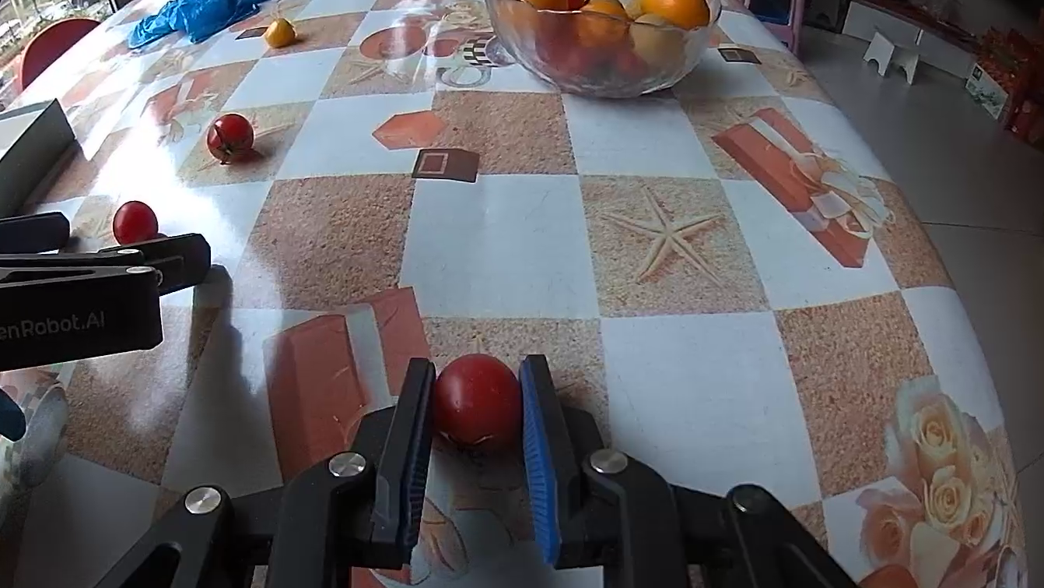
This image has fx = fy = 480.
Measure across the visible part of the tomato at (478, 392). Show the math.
True size ~ 2.3 cm
Opposite edges: (478, 353), (478, 448)
Size in pixels = 448 - 353 = 95 px
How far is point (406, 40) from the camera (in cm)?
27.9
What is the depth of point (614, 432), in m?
0.117
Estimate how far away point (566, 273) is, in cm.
15.4
